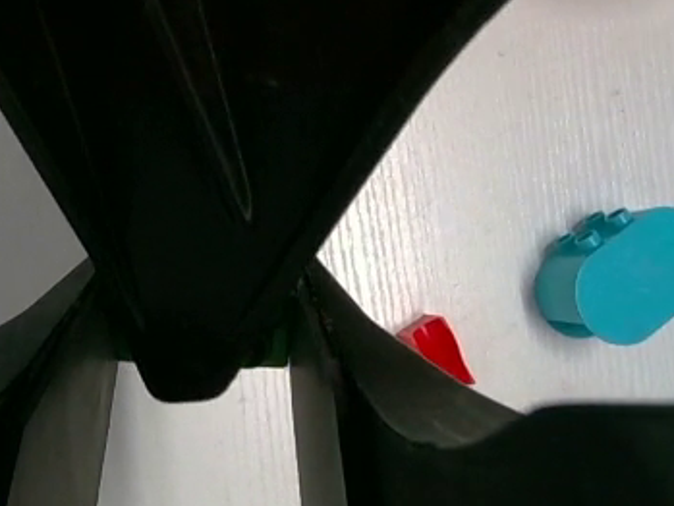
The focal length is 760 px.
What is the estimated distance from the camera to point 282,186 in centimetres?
9.8

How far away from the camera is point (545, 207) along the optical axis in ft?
1.090

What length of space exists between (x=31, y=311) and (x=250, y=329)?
3.2 centimetres

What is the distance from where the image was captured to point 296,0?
85 millimetres

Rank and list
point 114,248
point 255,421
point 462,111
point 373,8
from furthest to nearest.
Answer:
point 462,111
point 255,421
point 114,248
point 373,8

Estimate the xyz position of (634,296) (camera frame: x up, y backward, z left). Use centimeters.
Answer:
(-1.6, -30.5, -11.1)

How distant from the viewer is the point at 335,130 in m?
0.093

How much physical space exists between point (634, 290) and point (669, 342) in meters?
0.052

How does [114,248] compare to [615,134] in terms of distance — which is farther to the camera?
[615,134]

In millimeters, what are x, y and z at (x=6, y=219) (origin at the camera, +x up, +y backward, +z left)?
(13, -281, 128)

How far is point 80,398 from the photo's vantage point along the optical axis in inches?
4.07

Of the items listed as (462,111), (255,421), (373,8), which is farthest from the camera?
(462,111)

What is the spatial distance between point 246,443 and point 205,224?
0.213 metres

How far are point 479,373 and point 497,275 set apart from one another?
4.1 centimetres

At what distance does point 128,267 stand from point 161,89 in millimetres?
28

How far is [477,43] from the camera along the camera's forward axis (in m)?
0.328

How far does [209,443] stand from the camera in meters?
0.297

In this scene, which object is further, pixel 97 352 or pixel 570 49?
pixel 570 49

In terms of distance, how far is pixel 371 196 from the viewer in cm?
31.5

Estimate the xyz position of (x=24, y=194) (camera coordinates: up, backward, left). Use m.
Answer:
(0.023, -0.283, 0.122)

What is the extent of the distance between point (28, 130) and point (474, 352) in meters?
0.255

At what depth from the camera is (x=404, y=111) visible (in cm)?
8.9

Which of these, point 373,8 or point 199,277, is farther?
point 199,277
